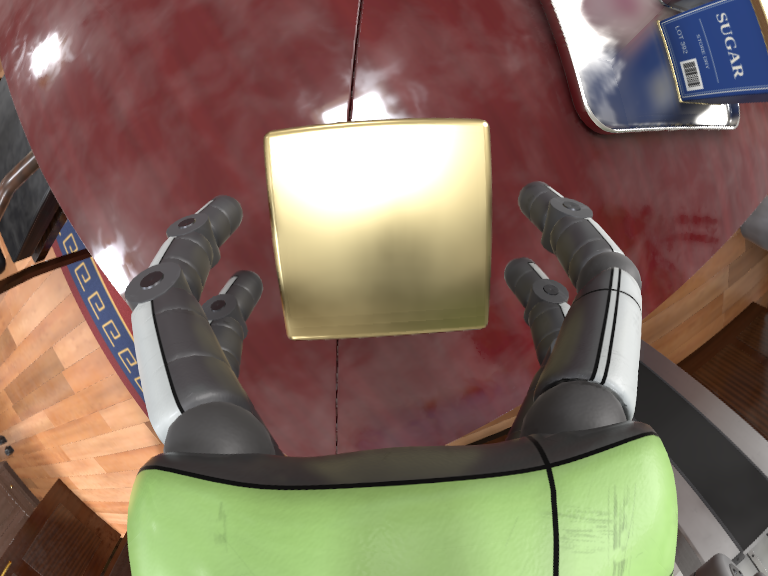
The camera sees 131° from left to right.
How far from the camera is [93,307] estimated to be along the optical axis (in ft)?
3.46

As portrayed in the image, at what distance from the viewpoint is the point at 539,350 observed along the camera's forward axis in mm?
108

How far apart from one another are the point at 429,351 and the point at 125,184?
0.31 metres

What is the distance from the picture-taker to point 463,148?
12.1 cm

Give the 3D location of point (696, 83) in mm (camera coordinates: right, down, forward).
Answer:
(296, -194, 174)

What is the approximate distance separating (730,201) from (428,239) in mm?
431

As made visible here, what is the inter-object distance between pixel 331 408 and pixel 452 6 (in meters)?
0.37

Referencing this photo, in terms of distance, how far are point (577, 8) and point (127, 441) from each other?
7.164ft

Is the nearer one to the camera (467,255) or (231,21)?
(467,255)

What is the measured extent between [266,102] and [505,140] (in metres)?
0.18

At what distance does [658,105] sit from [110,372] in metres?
1.89

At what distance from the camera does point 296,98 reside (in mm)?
216

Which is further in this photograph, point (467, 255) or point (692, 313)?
point (692, 313)

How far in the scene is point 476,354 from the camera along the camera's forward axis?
0.29 metres

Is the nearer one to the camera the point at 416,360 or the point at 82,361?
the point at 416,360

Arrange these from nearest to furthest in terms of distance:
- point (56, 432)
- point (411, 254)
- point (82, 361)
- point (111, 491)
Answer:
point (411, 254)
point (82, 361)
point (56, 432)
point (111, 491)

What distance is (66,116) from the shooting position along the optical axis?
0.648 feet

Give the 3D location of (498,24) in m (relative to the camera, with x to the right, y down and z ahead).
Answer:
(0.091, -0.210, 0.198)

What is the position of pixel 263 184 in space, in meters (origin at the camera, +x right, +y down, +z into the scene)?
(-0.092, -0.079, 0.236)

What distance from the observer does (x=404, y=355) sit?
284 millimetres

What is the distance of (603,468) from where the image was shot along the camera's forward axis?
1.14 inches

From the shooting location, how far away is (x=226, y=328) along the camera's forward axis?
4.44 inches

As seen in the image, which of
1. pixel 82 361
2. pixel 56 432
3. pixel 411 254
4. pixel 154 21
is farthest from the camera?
pixel 56 432
